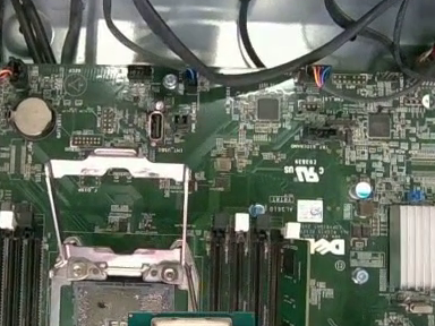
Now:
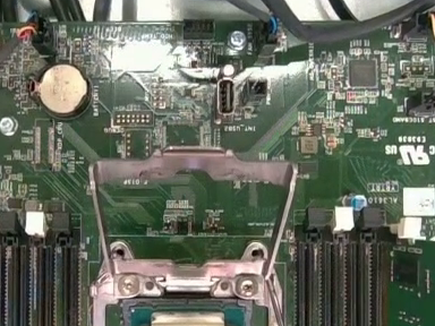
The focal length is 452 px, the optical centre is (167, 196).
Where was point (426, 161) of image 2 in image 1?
[316, 179]
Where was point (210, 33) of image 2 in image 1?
[149, 75]
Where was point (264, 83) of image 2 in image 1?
[187, 115]
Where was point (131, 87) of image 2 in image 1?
[87, 116]
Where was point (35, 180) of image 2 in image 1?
[10, 187]
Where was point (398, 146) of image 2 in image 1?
[294, 167]
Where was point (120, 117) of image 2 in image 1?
[77, 139]
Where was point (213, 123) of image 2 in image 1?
[149, 146]
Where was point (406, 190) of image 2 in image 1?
[299, 202]
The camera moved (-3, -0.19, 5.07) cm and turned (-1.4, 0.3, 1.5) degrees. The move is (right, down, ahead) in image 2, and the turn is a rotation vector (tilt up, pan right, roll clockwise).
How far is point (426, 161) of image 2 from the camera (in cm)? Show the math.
In image 1: (316, 179)
Lens distortion: small
With the camera's turn undone = (316, 179) rotated by (1.4, -0.3, -1.5) degrees = (313, 164)
Shift in x = 313 − 426 = -113 px
Pixels from centre = 313 − 167 = 146 px
Depth = (focal length × move right − pixels from centre × move ahead) ÷ shift = (452 × (-3) − 146 × 5.07) ÷ (-113) = (-1356 − 740.22) ÷ (-113) = -2096.22 ÷ (-113) = 18.6 cm
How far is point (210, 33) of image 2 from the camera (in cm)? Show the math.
In image 1: (149, 75)
Lens distortion: small
With the camera's turn undone = (149, 75) rotated by (1.4, -0.3, -1.5) degrees = (143, 64)
Shift in x = 143 − 210 = -67 px
Pixels from centre = 143 − 167 = -24 px
Depth = (focal length × move right − pixels from centre × move ahead) ÷ shift = (452 × (-3) − (-24) × 5.07) ÷ (-67) = (-1356 − (-121.68)) ÷ (-67) = -1234.32 ÷ (-67) = 18.4 cm
